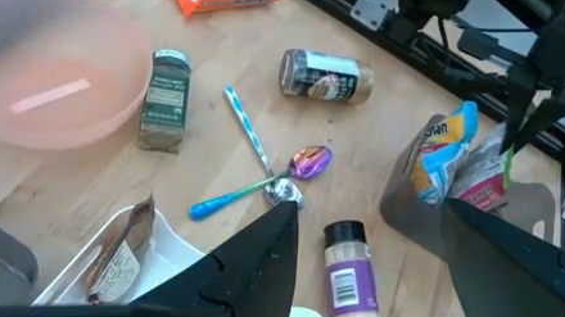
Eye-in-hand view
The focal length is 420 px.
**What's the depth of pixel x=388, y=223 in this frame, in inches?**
Approximately 19.5 in.

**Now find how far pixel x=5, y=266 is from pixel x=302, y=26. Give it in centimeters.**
Approximately 45.6 cm.

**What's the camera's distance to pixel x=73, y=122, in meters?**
Approximately 0.440 m.

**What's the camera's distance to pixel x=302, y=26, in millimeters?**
Approximately 616 mm.

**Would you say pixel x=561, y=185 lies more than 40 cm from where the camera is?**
Yep.

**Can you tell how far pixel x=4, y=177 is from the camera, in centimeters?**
Approximately 39.8 cm.

